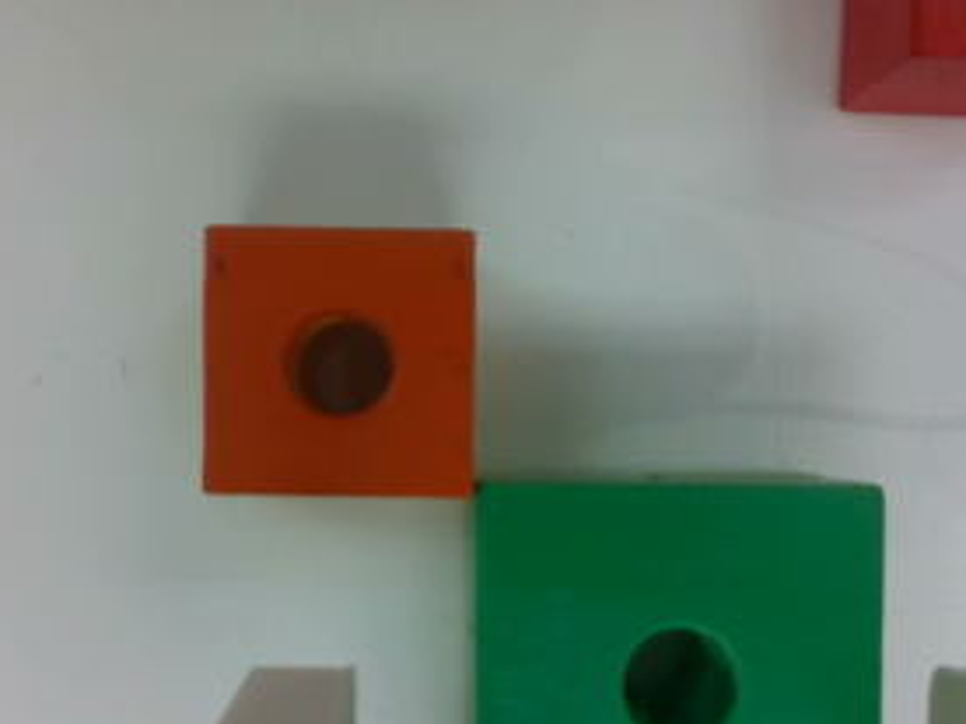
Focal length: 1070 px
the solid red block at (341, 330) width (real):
37 mm
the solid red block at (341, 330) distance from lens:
156 mm
